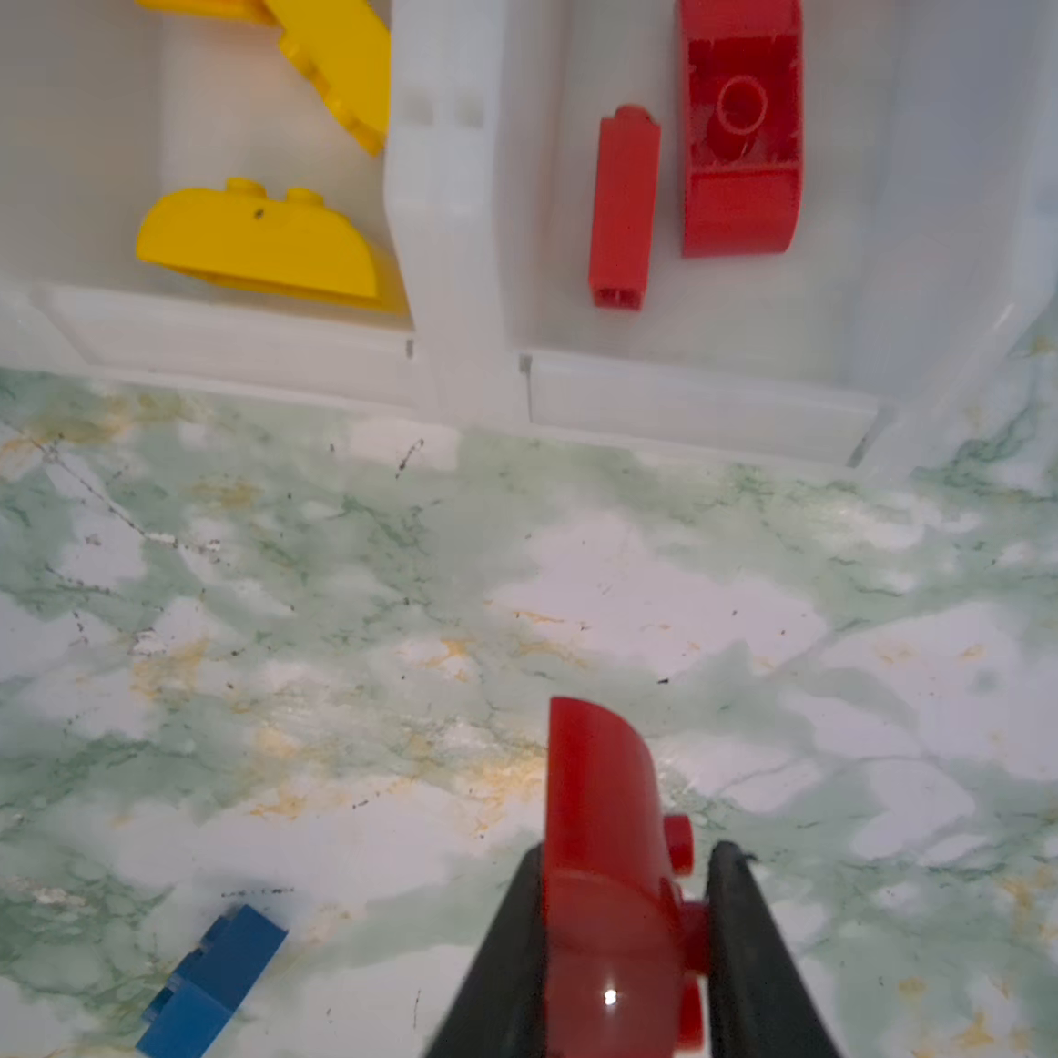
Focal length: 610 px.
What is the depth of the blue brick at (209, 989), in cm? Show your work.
Real span ≈ 2.3 cm
Edges: (178, 966), (236, 1008)
Span in pixels = √((236 − 178)² + (1008 − 966)²) = 72 px
Depth = focal length × real span / span in pixels = 610 × 2.3 / 72 = 19.5 cm
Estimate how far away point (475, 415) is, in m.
0.164
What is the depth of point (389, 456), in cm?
20.2
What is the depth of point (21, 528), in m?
0.207
